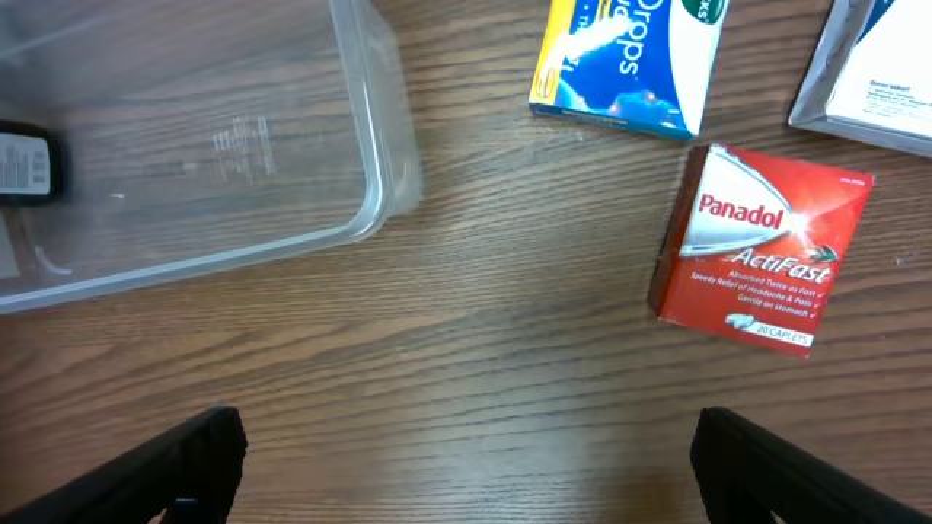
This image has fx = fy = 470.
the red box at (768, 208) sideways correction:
right 13.9cm
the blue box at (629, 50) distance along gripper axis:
16.6cm
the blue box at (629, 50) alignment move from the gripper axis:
right 7.6cm and up 6.9cm
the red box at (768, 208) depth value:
21.4cm
